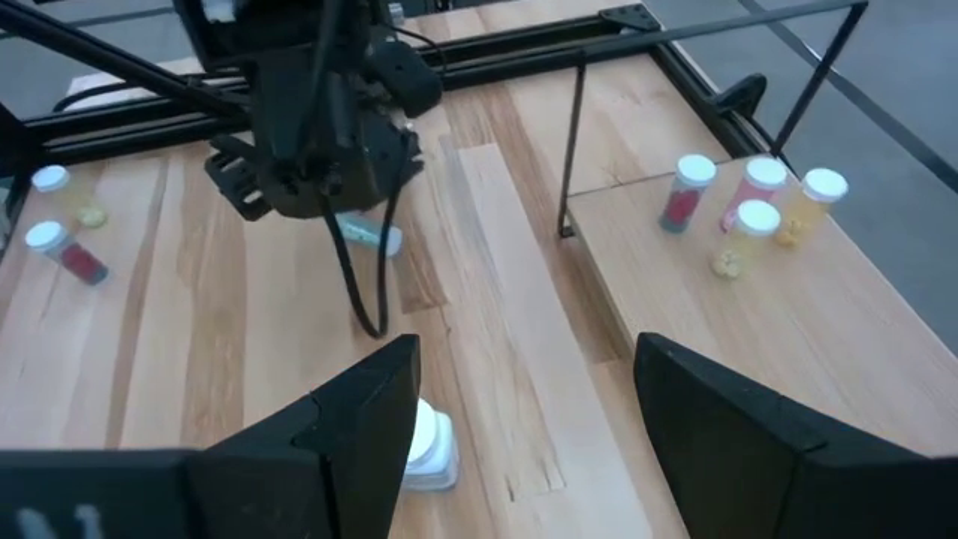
How far ahead of the fingertips is the pink bottle at (767, 172), measured along the gripper's pointing direction? (in inches) Number only. 9.7
What is the separation between the fingertips and the white cap at (824, 184)? (in inches) Number only. 12.6
Ignoring left-right and up-down, how far ahead of the fingers along the gripper's axis is the white bottle at (430, 463)? (in inches) Number only. 4.9
Lateral offset direction of the pink bottle at (767, 172) relative to the TCP: left or right? right
how do i move the hand so it points straight at the white bottle at (430, 463), left/right and up/down
(in inches) left 1.7 and down 5.7
